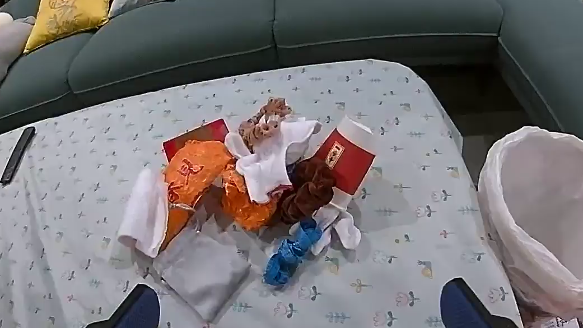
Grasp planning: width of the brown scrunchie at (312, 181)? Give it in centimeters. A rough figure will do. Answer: ~4cm.
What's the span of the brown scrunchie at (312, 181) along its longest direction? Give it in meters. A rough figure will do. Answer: ~0.07m.
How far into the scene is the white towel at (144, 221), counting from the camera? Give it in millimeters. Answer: ~361mm.
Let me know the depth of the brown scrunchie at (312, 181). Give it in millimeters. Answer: ~344mm.
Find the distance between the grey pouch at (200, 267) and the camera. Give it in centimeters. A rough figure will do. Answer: ~35cm.
